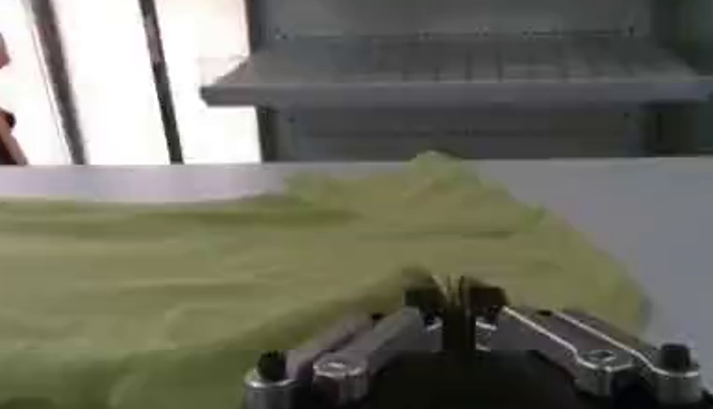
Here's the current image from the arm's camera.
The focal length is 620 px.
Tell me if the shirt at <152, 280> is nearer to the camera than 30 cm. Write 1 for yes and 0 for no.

0

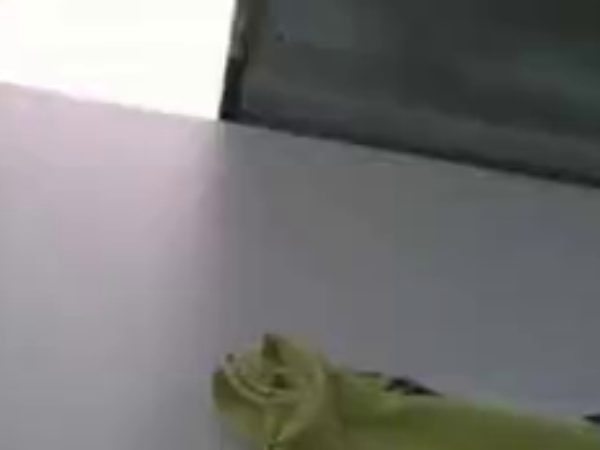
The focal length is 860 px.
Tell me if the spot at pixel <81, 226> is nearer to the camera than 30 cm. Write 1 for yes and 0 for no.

0

